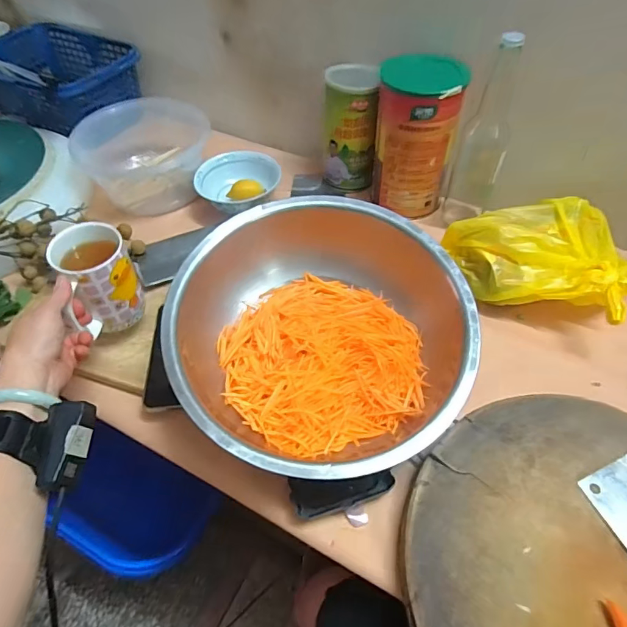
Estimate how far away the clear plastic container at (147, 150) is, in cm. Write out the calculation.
Endpoints: (68, 139), (207, 139)
Actual size ≈ 25.5 cm
Size in the image = 207 − 68 = 139 px
Focal length ≈ 440 px
Depth = focal length × actual size / size in the image = 440 × 25.5 / 139 = 80.7 cm
